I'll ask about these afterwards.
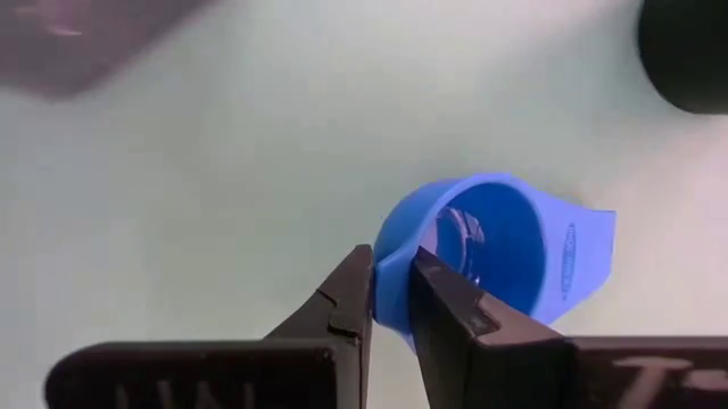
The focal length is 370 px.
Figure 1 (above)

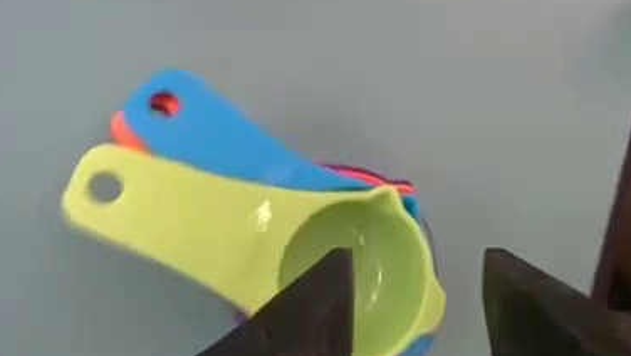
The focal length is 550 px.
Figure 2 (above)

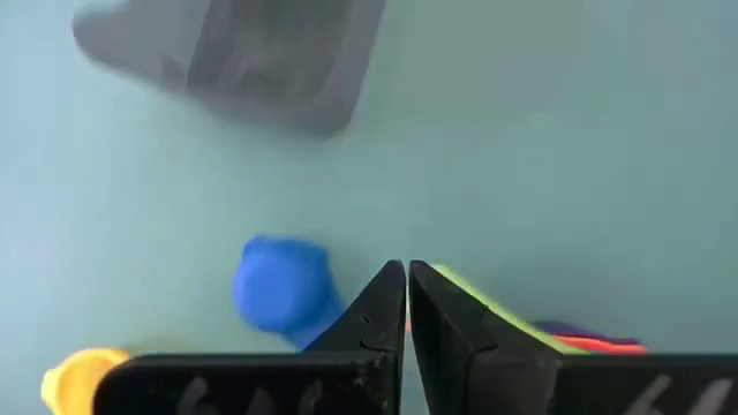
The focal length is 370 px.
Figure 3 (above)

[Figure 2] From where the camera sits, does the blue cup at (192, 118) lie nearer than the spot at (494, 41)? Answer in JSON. {"estimate": true}
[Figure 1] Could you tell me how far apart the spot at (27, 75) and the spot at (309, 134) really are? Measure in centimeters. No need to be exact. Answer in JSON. {"estimate_cm": 12}
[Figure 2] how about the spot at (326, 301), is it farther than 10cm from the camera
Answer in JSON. {"estimate": false}
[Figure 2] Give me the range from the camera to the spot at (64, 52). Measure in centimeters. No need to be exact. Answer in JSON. {"estimate_cm": 23}
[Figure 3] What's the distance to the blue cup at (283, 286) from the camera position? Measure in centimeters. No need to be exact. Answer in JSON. {"estimate_cm": 21}
